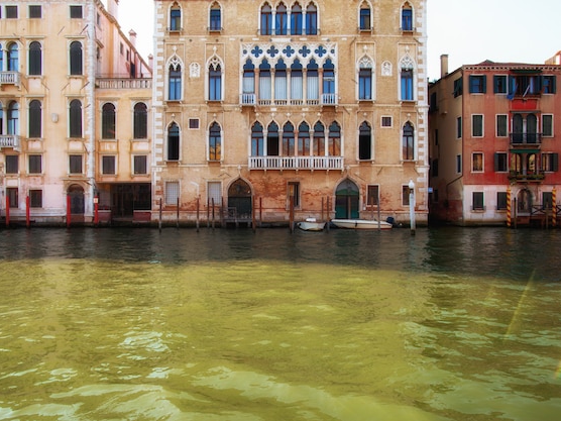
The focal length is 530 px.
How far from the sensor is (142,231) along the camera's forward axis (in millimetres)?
24932

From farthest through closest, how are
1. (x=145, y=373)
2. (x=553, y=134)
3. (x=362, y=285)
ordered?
1. (x=553, y=134)
2. (x=362, y=285)
3. (x=145, y=373)

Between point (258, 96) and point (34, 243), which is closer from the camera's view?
point (34, 243)

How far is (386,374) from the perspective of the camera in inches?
198

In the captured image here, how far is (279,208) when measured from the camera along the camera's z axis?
2737cm

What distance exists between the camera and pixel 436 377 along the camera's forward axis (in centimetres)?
494

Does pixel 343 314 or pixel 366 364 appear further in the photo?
pixel 343 314

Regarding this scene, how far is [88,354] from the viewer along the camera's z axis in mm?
5630

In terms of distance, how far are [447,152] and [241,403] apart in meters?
28.3

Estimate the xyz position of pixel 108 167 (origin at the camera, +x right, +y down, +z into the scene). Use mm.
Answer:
(-9103, -2298, 28406)

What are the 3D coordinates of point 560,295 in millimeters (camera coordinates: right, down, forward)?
(4766, 1443, 8939)

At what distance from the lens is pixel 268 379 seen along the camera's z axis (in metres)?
4.89

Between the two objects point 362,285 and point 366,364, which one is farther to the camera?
point 362,285

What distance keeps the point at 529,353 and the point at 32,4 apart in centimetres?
2989

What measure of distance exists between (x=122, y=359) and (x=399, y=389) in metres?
2.76

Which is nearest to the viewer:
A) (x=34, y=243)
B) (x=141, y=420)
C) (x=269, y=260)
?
(x=141, y=420)

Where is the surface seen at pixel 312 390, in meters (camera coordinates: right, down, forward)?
(0.28, 1.56, 4.60)

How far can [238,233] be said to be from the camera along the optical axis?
2354 centimetres

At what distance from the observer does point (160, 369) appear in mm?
5183

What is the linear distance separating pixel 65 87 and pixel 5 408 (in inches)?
1052

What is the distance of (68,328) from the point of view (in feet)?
22.1

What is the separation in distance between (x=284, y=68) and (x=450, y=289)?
786 inches

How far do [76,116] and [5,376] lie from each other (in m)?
25.4
